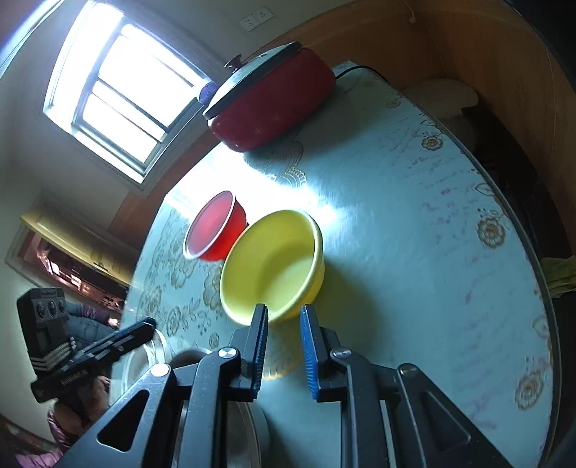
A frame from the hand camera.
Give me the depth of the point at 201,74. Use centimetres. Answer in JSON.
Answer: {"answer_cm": 96.2}
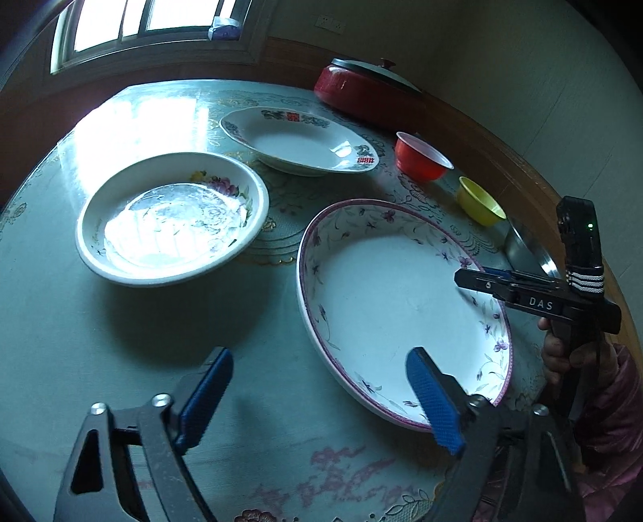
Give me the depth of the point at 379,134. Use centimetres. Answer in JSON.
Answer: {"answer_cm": 50.8}
